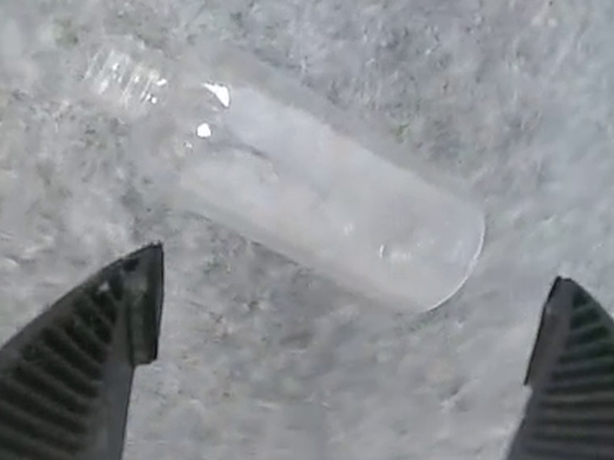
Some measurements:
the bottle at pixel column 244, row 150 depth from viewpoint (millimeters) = 213
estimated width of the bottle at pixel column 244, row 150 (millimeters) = 46
